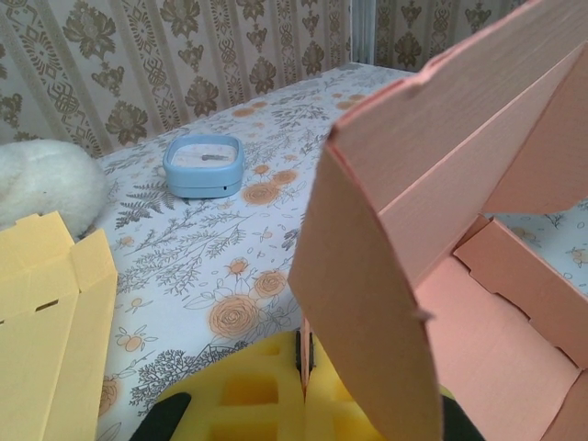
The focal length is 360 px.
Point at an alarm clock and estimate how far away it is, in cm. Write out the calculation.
Position in the image: (203, 164)
Opposite edges: (163, 166), (243, 166)
Apparent span = 243 - 163 = 80 px
Actual span ≈ 8.8 cm
Depth = focal length * actual span / apparent span = 360 * 8.8 / 80 = 39.6 cm
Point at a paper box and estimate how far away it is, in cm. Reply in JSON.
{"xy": [58, 284], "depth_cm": 30.3}
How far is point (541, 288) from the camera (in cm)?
19.8
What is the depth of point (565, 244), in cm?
31.1
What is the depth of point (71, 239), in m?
0.319
